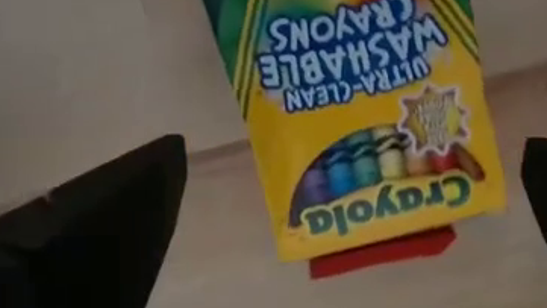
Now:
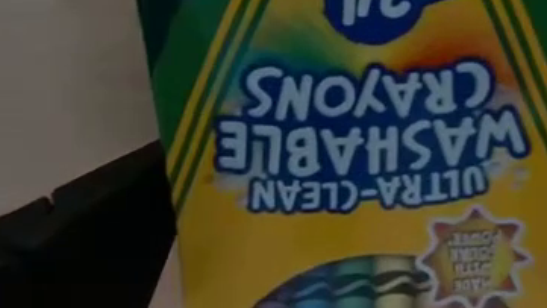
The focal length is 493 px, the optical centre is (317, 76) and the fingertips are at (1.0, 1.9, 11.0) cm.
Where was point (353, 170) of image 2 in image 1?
[344, 73]
